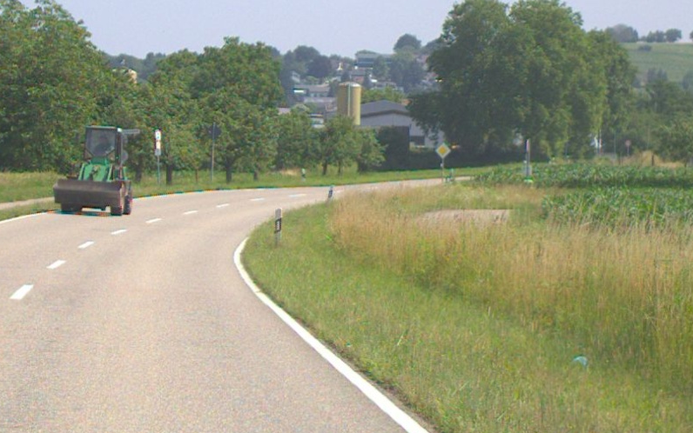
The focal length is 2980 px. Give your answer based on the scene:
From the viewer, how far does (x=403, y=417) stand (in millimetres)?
19336

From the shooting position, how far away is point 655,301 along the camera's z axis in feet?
77.5

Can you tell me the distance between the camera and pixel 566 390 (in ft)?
67.1

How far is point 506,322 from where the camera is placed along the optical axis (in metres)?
28.4

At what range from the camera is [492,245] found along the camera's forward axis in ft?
121

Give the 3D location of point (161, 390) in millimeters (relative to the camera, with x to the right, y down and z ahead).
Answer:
(-1310, 1232, 21153)

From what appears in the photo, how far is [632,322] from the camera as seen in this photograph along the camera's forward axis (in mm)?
25181

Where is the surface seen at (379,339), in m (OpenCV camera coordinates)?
(0.29, 1.08, 26.34)

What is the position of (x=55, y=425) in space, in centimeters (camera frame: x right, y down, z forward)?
(-179, 128, 1826)

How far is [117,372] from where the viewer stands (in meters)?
23.2

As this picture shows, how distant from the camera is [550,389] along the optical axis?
20.5 m

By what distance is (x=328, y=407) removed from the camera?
2007 centimetres
